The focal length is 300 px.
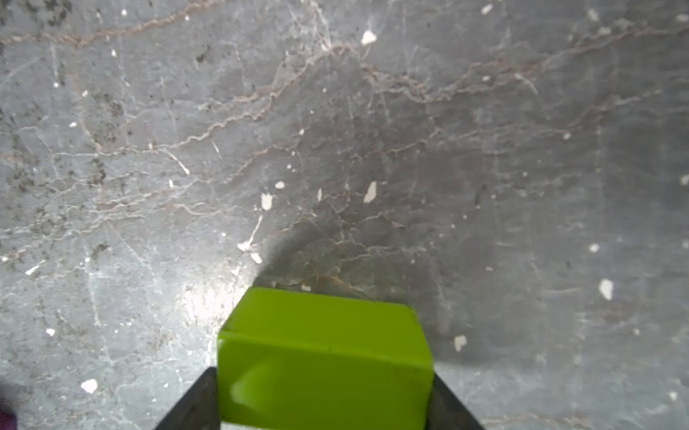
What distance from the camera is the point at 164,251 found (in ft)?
0.354

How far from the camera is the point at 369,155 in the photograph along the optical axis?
0.099m

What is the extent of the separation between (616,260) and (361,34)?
10.8cm

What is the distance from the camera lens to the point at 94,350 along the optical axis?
0.118 m

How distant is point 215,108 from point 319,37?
0.040 m

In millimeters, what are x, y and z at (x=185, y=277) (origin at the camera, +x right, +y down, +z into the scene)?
(-62, 22, 110)

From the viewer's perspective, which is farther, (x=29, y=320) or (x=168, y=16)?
(x=29, y=320)

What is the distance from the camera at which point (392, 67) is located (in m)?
0.093

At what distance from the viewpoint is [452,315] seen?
4.35 inches

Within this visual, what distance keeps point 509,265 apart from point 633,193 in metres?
0.042

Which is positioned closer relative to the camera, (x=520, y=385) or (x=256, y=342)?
(x=256, y=342)

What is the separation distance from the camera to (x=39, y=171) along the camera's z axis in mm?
102

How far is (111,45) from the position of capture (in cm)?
9.3

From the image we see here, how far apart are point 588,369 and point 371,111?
116 mm

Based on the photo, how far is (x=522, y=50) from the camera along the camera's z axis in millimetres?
92

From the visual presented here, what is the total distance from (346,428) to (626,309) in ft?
0.336

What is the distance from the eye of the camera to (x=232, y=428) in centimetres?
12.4

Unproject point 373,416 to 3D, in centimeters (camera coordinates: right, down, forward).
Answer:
(0.8, 5.3, 8.5)

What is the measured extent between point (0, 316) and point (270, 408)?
0.130 m

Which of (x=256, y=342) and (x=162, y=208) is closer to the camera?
(x=256, y=342)

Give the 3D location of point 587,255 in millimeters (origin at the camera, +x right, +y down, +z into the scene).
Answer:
(81, 12, 105)
